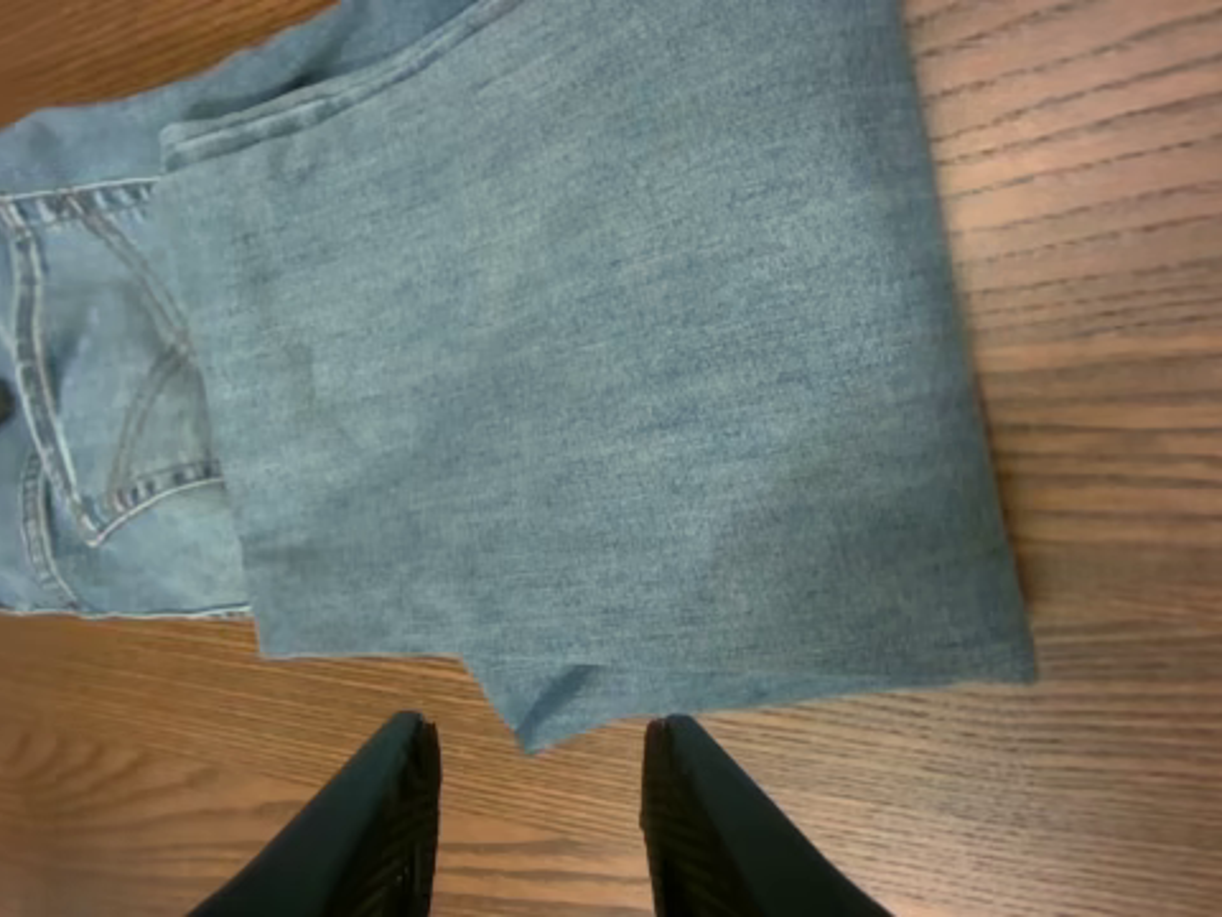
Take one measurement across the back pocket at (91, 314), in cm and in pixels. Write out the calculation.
Real size ≈ 12.8 cm
Edges: (61, 191), (140, 510)
Size in pixels = sqrt((140 - 61)^2 + (510 - 191)^2) = 329 px
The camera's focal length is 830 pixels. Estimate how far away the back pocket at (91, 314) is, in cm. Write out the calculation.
Distance from the camera = focal length * real size / size in pixels = 830 * 12.8 / 329 = 32.3 cm
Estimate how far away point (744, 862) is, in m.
0.061
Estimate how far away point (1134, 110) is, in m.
0.194
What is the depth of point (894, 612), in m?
0.216
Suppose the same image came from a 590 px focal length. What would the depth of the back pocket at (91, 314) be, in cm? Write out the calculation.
Distance from the camera = focal length * real size / size in pixels = 590 * 12.8 / 329 = 23.0 cm
